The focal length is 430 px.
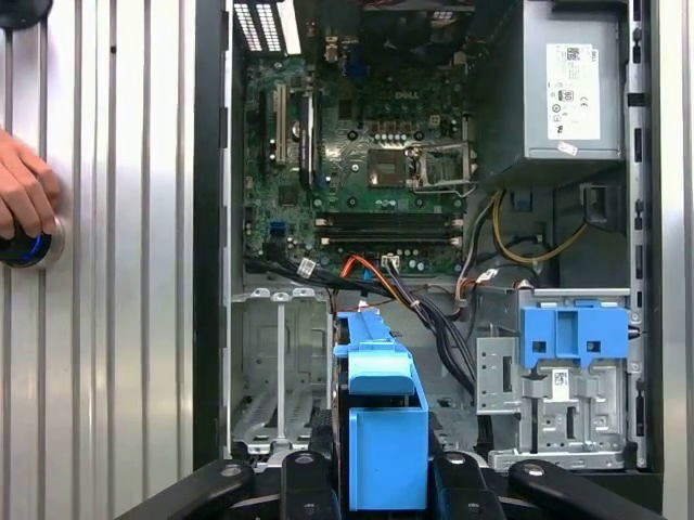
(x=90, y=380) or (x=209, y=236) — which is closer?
(x=209, y=236)

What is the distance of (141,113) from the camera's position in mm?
497

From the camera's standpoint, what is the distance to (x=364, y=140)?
0.481m

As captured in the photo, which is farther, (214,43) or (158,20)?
(158,20)

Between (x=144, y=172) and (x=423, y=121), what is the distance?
325 millimetres

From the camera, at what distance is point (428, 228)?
47.1 centimetres

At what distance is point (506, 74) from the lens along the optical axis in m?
0.378

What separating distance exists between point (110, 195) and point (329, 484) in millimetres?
494

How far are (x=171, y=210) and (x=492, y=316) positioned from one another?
0.367 m

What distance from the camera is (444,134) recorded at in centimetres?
48.0

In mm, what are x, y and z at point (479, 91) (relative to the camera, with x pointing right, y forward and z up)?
(142, 449, 182)

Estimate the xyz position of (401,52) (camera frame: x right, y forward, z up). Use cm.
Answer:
(5.6, 41.5, 20.6)

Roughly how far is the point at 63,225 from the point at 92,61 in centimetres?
19.6

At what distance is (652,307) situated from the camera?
0.329 meters

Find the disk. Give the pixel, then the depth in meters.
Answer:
(380, 416), 0.114 meters

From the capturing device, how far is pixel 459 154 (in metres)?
0.478

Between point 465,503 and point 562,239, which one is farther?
point 562,239

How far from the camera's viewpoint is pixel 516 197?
491 millimetres
